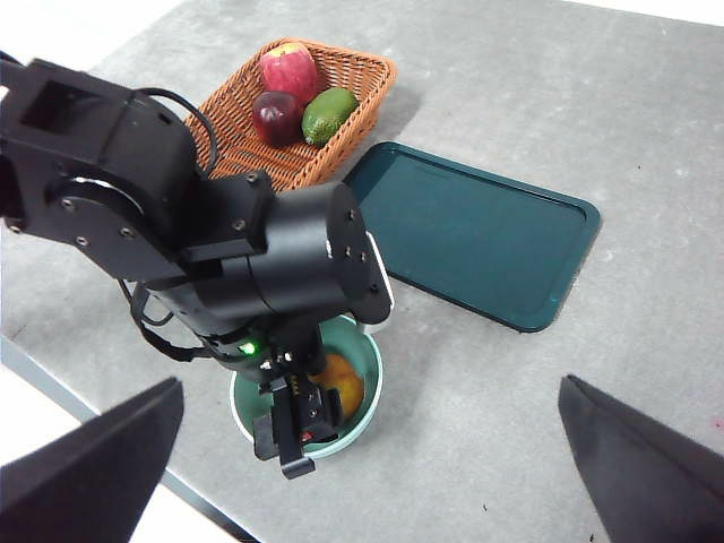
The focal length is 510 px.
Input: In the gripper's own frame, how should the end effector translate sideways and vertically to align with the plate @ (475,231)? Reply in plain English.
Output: In the end effector's frame, pointing the fingers straight at the plate @ (475,231) calls for a shift of 0.106 m right and 0.079 m down.
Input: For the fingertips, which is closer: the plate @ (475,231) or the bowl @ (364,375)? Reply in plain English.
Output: The fingertips lie closer to one of the plate and the bowl: the bowl.
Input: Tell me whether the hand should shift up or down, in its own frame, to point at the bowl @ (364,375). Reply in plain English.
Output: For pointing at the bowl @ (364,375), the required vertical shift in the gripper frame is down.
